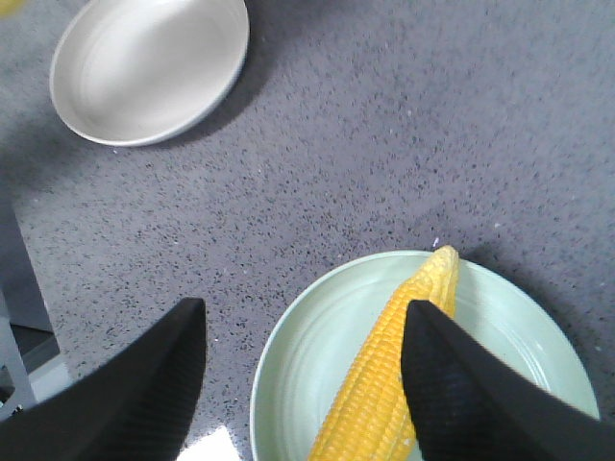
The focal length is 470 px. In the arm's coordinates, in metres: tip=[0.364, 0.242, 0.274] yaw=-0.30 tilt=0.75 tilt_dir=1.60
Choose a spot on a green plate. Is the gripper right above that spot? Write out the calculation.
Green plate: pixel (317, 338)
Spot straight below the gripper: (383, 358)
Error right in the image ~ -0.046 m
Error up in the image ~ 0.014 m
Image right, in the arm's axes = (cos(yaw), sin(yaw)) = (cos(-0.30), sin(-0.30)) = (0.955, -0.296)
Image up, in the arm's axes = (-sin(yaw), cos(yaw)) = (0.296, 0.955)
Move = error right * image right + error up * image up = -0.046 * (0.955, -0.296) + 0.014 * (0.296, 0.955) = (-0.040, 0.027) m
New position = tip + move = (0.364, 0.242) + (-0.040, 0.027) = (0.324, 0.269) m
Distance to move = sqrt((-0.040)**2 + 0.027**2) = 0.048 m
Lined up (within 0.02 m)? 0.048 >= 0.02, so no
